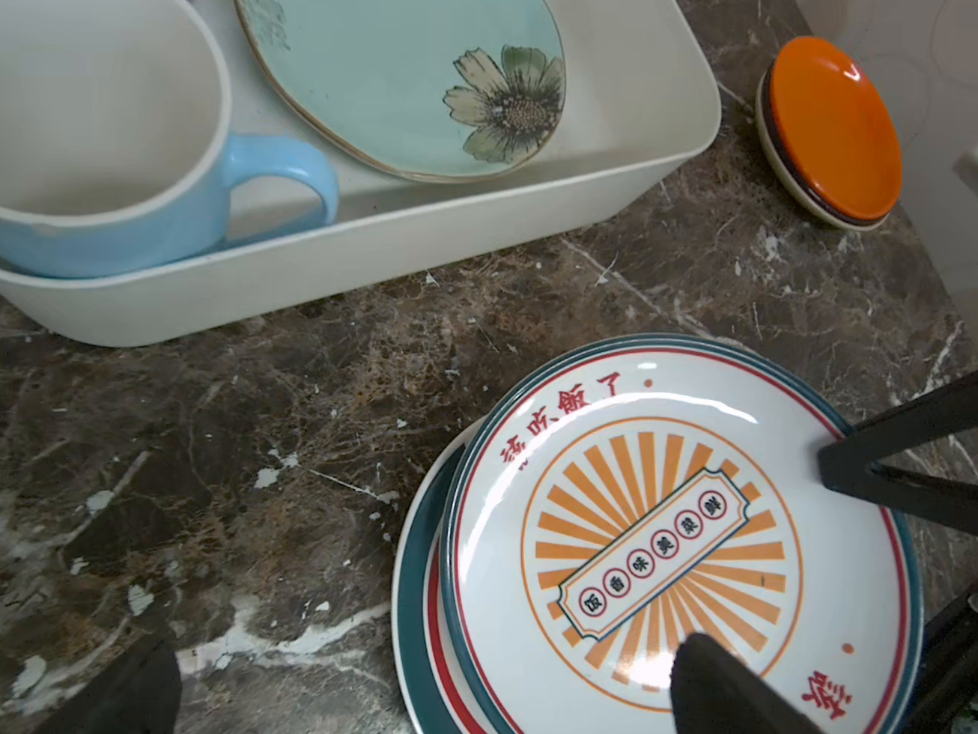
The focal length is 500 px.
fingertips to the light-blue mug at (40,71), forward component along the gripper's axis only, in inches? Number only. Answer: 5.0
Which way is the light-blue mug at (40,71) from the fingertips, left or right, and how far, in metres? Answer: 0.121 to the left
